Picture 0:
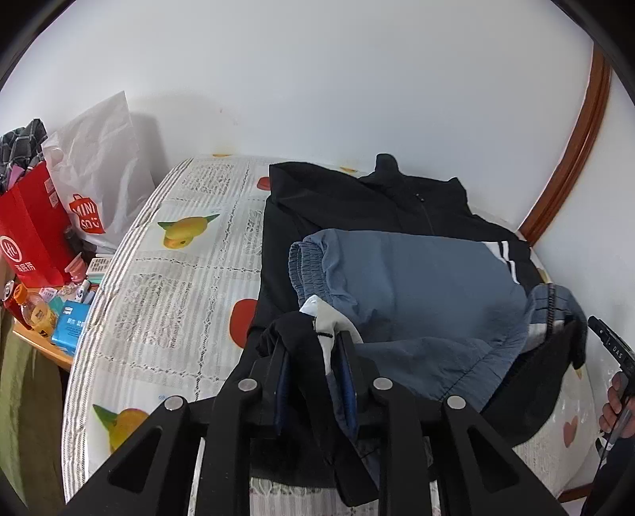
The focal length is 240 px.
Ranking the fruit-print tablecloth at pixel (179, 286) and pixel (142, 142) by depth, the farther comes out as pixel (142, 142).
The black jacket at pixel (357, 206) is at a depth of 13.7 inches.
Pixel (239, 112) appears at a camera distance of 13.8 inches.
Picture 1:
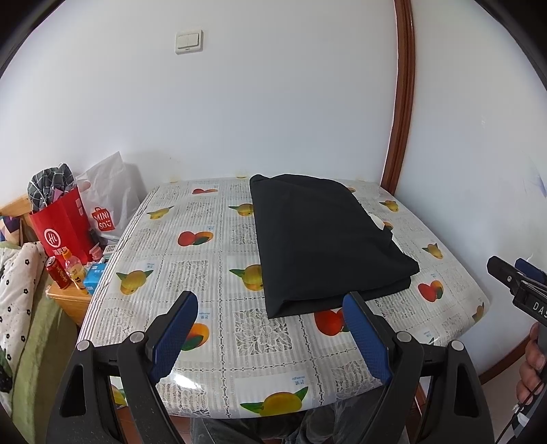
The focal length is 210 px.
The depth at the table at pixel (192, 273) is 14.7 inches.
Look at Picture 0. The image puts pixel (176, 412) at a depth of 2.4 inches.
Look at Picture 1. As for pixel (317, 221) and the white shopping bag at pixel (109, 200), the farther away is the white shopping bag at pixel (109, 200).
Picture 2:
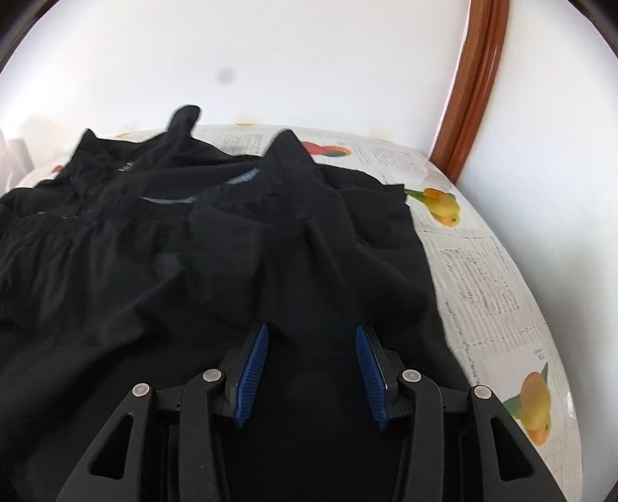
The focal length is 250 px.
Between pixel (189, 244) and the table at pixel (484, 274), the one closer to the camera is pixel (189, 244).
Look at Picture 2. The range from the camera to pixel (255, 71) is 11.2 inches.
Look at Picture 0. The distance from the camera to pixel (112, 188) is 12.4 inches.
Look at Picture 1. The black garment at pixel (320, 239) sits 14.5 inches from the camera.
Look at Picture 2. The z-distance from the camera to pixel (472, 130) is 12.2 inches.
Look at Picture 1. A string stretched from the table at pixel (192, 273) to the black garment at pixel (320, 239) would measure 9.6 inches.
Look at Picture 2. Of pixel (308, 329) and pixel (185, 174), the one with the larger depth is pixel (185, 174).
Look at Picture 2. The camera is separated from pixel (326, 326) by 4.6 inches.
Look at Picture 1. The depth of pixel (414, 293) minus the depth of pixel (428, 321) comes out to 2.1 inches.
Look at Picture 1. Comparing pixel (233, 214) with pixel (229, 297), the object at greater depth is pixel (233, 214).
